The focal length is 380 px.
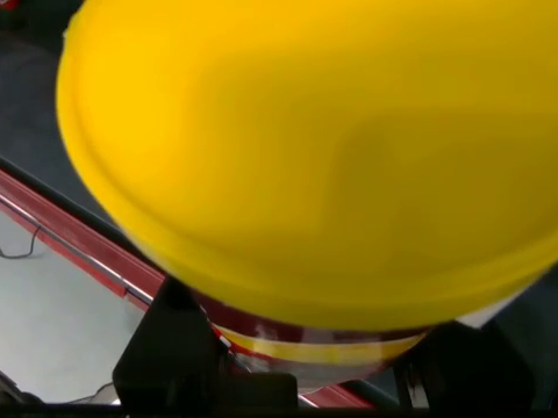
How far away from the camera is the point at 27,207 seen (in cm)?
36.2

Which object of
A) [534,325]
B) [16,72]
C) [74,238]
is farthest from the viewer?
[16,72]

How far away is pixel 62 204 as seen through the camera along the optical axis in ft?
1.135

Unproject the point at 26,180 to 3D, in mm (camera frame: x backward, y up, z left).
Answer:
(-364, 27, 244)

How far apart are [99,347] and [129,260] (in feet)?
3.395

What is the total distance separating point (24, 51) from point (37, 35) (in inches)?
1.20

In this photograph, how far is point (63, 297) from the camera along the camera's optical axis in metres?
1.248

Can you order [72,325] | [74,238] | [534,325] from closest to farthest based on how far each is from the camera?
[534,325] → [74,238] → [72,325]

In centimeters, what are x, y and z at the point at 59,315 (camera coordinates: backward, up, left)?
(-122.7, -34.6, 71.2)

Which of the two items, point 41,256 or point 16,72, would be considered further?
point 41,256

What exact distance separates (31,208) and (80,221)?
64 millimetres

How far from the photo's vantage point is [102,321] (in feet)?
3.931

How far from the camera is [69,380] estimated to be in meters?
1.146

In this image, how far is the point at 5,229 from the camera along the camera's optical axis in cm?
137.7

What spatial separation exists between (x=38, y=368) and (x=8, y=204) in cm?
105.0

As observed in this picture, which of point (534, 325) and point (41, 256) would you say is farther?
point (41, 256)

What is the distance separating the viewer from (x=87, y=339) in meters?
1.184

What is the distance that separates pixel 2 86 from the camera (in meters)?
0.434

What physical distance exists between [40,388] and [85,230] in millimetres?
1124

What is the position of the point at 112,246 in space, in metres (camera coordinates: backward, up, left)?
(-0.319, -0.032, 0.140)

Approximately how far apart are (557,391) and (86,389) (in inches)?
48.68

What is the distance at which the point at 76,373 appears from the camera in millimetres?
1151
